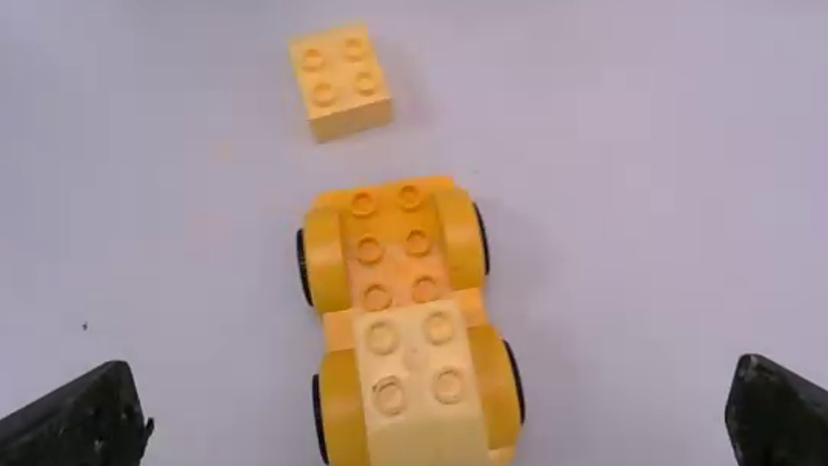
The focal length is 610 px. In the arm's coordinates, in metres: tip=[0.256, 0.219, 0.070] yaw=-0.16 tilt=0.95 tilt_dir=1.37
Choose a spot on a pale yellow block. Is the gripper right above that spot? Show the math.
Pale yellow block: pixel (422, 397)
Where the gripper would land: (421, 433)
Error right in the picture: about 0.000 m
Error up in the picture: about 0.008 m
Picture right, in the arm's axes = (cos(yaw), sin(yaw)) = (cos(-0.16), sin(-0.16)) = (0.987, -0.159)
Picture up, in the arm's axes = (-sin(yaw), cos(yaw)) = (0.159, 0.987)
Move = error right * picture right + error up * picture up = 0.000 * (0.987, -0.159) + 0.008 * (0.159, 0.987) = (0.001, 0.008) m
Target = tip + move = (0.256, 0.219) + (0.001, 0.008) = (0.257, 0.227) m
Distance to move = sqrt(0.001^2 + 0.008^2) = 0.008 m
Lined up (within 0.02 m)? 0.008 < 0.02, so yes
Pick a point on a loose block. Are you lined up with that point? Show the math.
Loose block: pixel (340, 82)
Where the gripper would land: (421, 433)
Error right in the picture: about -0.031 m
Error up in the picture: about 0.122 m
Picture right, in the arm's axes = (cos(yaw), sin(yaw)) = (cos(-0.16), sin(-0.16)) = (0.987, -0.159)
Picture up, in the arm's axes = (-sin(yaw), cos(yaw)) = (0.159, 0.987)
Move = error right * picture right + error up * picture up = -0.031 * (0.987, -0.159) + 0.122 * (0.159, 0.987) = (-0.011, 0.125) m
Target = tip + move = (0.256, 0.219) + (-0.011, 0.125) = (0.245, 0.344) m
Distance to move = sqrt((-0.011)^2 + 0.125^2) = 0.125 m
Lined up (within 0.02 m)? 0.125 >= 0.02, so no
